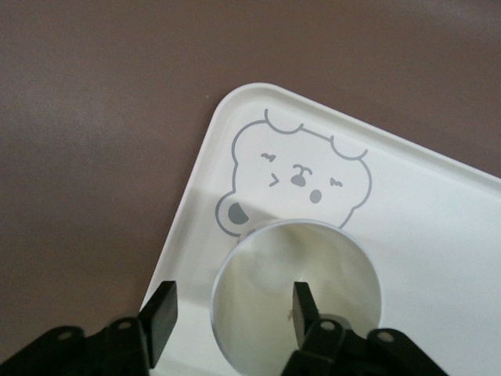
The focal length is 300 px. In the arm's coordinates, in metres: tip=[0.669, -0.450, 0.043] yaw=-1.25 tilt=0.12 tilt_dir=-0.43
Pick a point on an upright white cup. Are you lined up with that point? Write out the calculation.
Upright white cup: at (262, 313)
Going straight down, the gripper lands at: (233, 298)
Error right in the image: about 0.018 m
Error up in the image: about -0.013 m
Image right, in the arm's axes = (cos(yaw), sin(yaw)) = (cos(-1.25), sin(-1.25)) = (0.315, -0.949)
Image up, in the arm's axes = (-sin(yaw), cos(yaw)) = (0.949, 0.315)
Move = error right * image right + error up * image up = 0.018 * (0.315, -0.949) + (-0.013) * (0.949, 0.315) = (-0.007, -0.021) m
New position = tip + move = (0.669, -0.450) + (-0.007, -0.021) = (0.662, -0.471) m
Distance to move = sqrt((-0.007)^2 + (-0.021)^2) = 0.022 m
Lined up (within 0.02 m)? 0.022 >= 0.02, so no
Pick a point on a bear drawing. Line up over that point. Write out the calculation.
Bear drawing: at (297, 176)
Going straight down, the gripper lands at: (233, 298)
Error right in the image: about 0.047 m
Error up in the image: about 0.072 m
Image right, in the arm's axes = (cos(yaw), sin(yaw)) = (cos(-1.25), sin(-1.25)) = (0.315, -0.949)
Image up, in the arm's axes = (-sin(yaw), cos(yaw)) = (0.949, 0.315)
Move = error right * image right + error up * image up = 0.047 * (0.315, -0.949) + 0.072 * (0.949, 0.315) = (0.083, -0.022) m
New position = tip + move = (0.669, -0.450) + (0.083, -0.022) = (0.752, -0.472) m
Distance to move = sqrt(0.083^2 + (-0.022)^2) = 0.086 m
Lined up already (within 0.02 m)? 0.086 >= 0.02, so no
